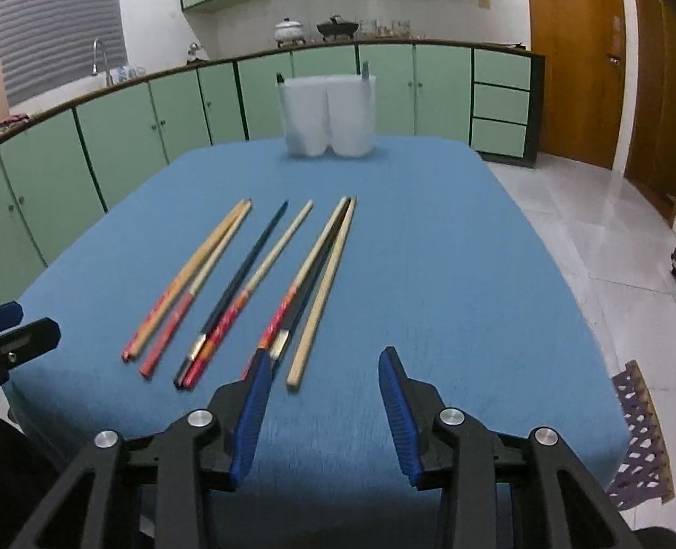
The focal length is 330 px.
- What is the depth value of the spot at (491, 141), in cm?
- The spot at (491, 141) sits about 181.7 centimetres away.
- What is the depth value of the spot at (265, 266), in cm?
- The spot at (265, 266) sits about 25.8 centimetres away.
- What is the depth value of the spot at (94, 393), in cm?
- The spot at (94, 393) sits about 16.4 centimetres away.
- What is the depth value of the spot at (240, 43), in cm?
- The spot at (240, 43) sits about 231.8 centimetres away.
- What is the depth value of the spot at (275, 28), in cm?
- The spot at (275, 28) sits about 190.1 centimetres away.
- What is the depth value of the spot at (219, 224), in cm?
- The spot at (219, 224) sits about 33.3 centimetres away.
